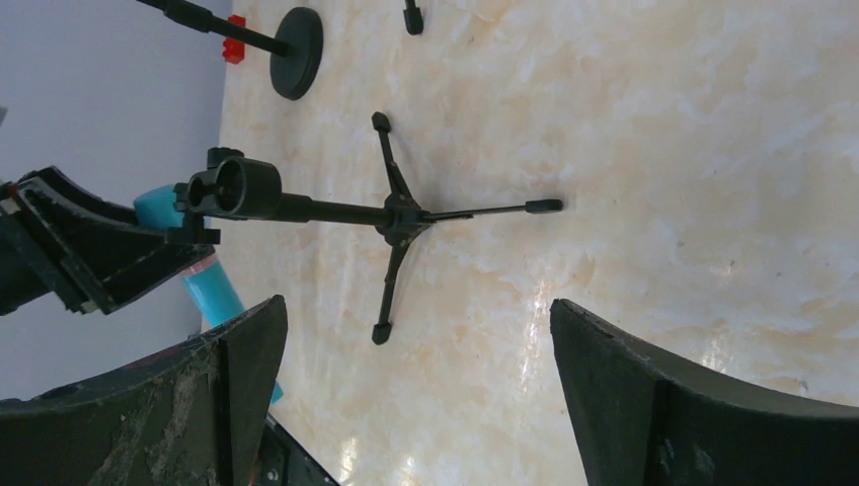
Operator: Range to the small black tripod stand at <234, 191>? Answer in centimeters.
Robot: 20.7
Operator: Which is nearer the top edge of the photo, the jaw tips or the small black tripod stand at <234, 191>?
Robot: the small black tripod stand at <234, 191>
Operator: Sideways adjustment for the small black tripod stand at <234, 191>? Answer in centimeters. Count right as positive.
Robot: -8.9
